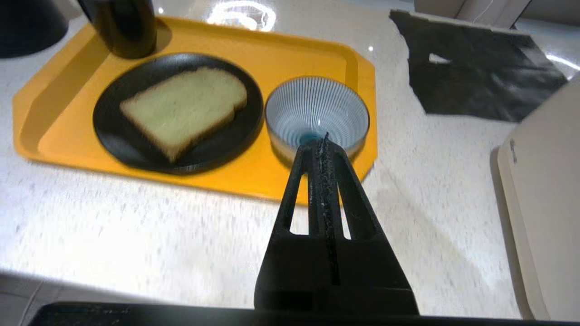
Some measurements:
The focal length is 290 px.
Tell which is farther away: the striped bowl at (313, 99) or the spot at pixel (254, 61). -> The spot at pixel (254, 61)
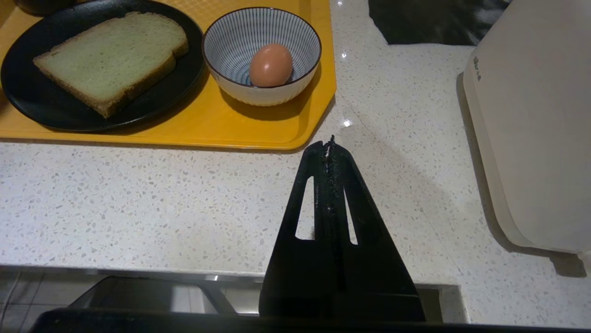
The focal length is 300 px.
Tell which is farther away: the spot at pixel (569, 221) or the spot at pixel (235, 31). -> The spot at pixel (235, 31)
